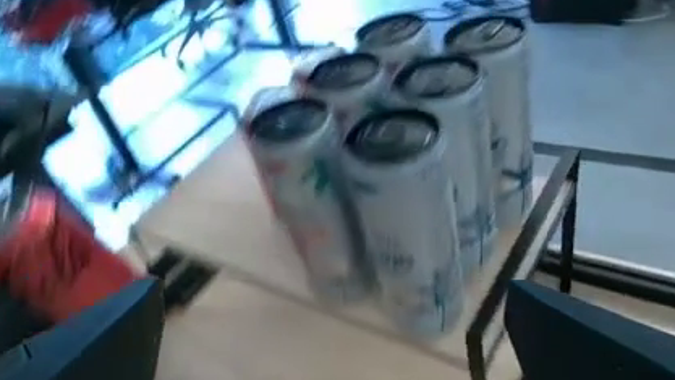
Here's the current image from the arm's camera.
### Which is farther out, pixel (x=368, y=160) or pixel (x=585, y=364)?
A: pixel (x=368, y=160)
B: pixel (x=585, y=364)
A

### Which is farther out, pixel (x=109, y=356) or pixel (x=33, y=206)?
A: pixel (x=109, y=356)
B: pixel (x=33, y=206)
B

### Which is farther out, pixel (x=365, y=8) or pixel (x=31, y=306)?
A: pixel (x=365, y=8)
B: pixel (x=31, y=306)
A

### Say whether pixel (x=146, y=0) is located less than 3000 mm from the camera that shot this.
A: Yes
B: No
A

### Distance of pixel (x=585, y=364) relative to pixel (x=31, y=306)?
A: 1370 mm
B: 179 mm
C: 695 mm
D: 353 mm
D

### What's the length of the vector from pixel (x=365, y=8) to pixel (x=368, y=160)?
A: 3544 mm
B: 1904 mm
A

